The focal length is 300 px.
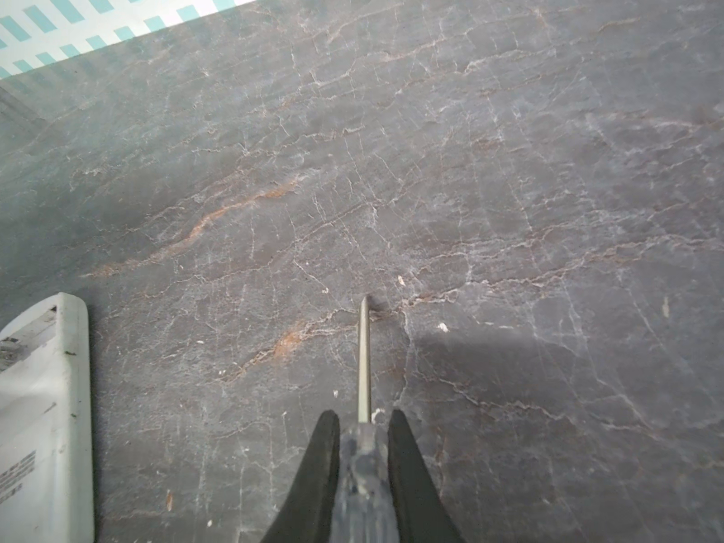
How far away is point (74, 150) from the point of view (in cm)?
31.6

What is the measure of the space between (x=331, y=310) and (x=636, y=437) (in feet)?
0.420

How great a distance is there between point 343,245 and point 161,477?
0.137 metres

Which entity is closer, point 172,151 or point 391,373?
point 391,373

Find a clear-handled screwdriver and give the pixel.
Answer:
(364, 358)

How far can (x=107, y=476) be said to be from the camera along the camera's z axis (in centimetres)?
15.8

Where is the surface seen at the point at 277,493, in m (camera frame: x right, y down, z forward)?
(-0.035, 0.087, 0.131)

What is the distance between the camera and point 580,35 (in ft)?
0.621

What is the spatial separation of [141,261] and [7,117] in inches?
16.89

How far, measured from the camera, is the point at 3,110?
43.0cm

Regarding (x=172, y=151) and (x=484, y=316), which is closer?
(x=484, y=316)

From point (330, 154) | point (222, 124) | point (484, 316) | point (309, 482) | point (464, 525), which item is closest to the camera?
point (309, 482)

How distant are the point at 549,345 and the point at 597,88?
0.147 metres

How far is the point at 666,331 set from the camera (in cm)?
11.6

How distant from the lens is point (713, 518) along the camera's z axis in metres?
0.095

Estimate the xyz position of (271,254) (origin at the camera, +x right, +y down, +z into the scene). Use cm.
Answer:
(-5.5, -1.0, 18.5)

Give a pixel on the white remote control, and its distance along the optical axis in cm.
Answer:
[36, 423], 16.3 cm

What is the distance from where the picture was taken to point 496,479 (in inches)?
4.45

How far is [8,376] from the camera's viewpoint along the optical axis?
0.182m
